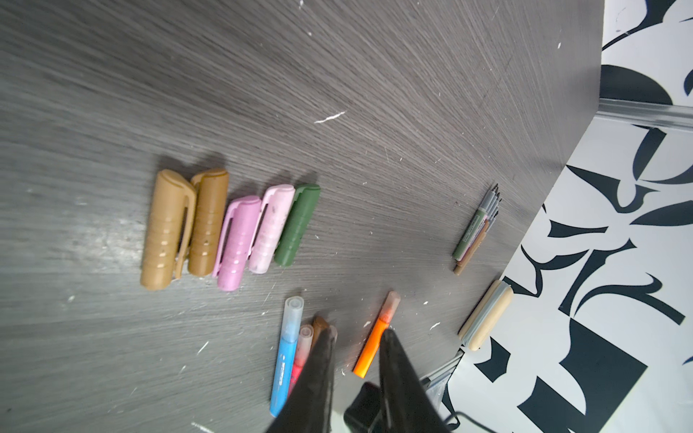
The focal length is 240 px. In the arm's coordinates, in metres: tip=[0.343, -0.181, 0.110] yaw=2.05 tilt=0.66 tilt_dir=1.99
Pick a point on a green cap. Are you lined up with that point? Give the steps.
Green cap: at (306, 196)
Where the gripper would land, going straight down: (269, 236)
Gap right in the image ≈ 0.028 m
Gap up in the image ≈ 0.018 m
Image right, in the arm's axes = (cos(yaw), sin(yaw)) = (cos(2.05), sin(2.05)) = (-0.461, 0.887)
Image up, in the arm's axes = (-sin(yaw), cos(yaw)) = (-0.887, -0.461)
Move = gap right · image right + gap up · image up = 0.028 · (-0.461, 0.887) + 0.018 · (-0.887, -0.461) = (-0.029, 0.017) m
Goal = tip + move = (0.343, -0.181) + (-0.029, 0.017) = (0.314, -0.164) m
Distance to move = √((-0.029)² + 0.017²) = 0.034 m
Lined up (within 0.02 m)? 0.034 ≥ 0.02, so no
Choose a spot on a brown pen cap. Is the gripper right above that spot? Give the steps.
Brown pen cap: at (210, 182)
Where the gripper would land, going straight down: (269, 236)
Gap right in the image ≈ -0.024 m
Gap up in the image ≈ 0.041 m
Image right, in the arm's axes = (cos(yaw), sin(yaw)) = (cos(2.05), sin(2.05)) = (-0.461, 0.887)
Image up, in the arm's axes = (-sin(yaw), cos(yaw)) = (-0.887, -0.461)
Move = gap right · image right + gap up · image up = -0.024 · (-0.461, 0.887) + 0.041 · (-0.887, -0.461) = (-0.025, -0.040) m
Goal = tip + move = (0.343, -0.181) + (-0.025, -0.040) = (0.318, -0.221) m
Distance to move = √((-0.025)² + (-0.040)²) = 0.047 m
Lined up (within 0.02 m)? 0.047 ≥ 0.02, so no
